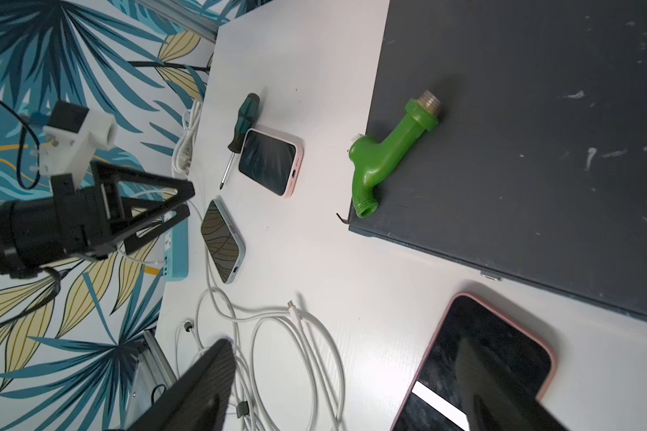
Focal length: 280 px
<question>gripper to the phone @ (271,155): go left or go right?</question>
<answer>Hmm, left.</answer>
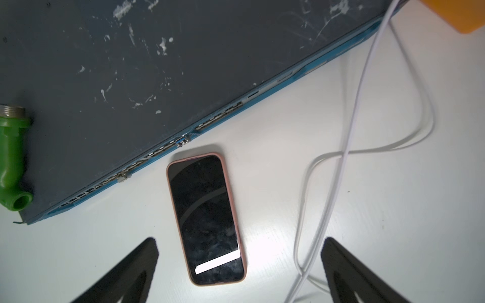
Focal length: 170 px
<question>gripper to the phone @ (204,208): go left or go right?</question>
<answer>Hmm, left.</answer>
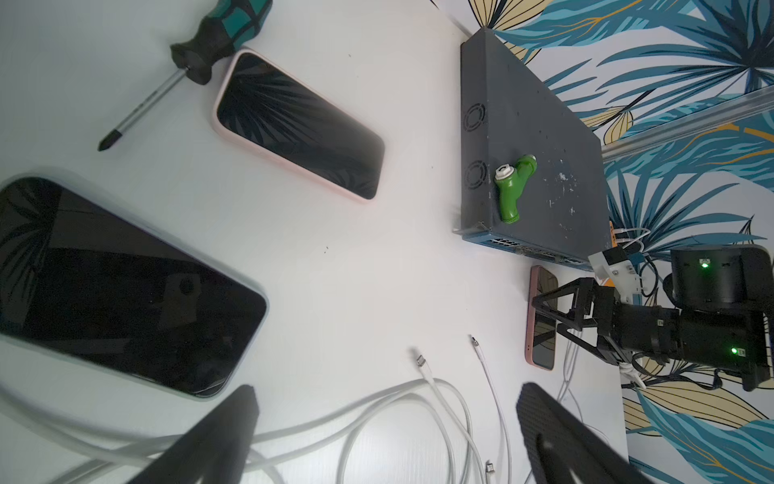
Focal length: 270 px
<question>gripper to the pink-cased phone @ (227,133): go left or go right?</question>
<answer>Hmm, left.</answer>
